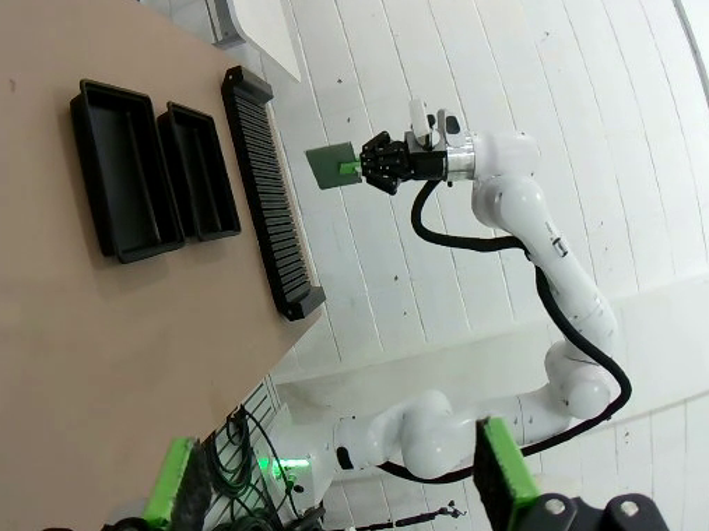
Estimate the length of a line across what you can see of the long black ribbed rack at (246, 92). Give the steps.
Real size ≈ 47.7 cm
Opposite edges: (239, 67), (304, 318)
Size in the image = sqrt((304 - 239)^2 + (318 - 67)^2) = 259 px
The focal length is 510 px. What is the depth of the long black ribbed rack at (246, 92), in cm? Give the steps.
Depth = focal length * real size / size in the image = 510 * 47.7 / 259 = 93.9 cm
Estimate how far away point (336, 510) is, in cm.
220.2
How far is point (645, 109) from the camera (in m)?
1.82
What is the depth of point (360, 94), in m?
2.02
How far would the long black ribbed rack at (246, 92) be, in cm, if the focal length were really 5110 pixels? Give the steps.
Depth = focal length * real size / size in the image = 5110 * 47.7 / 259 = 941.1 cm
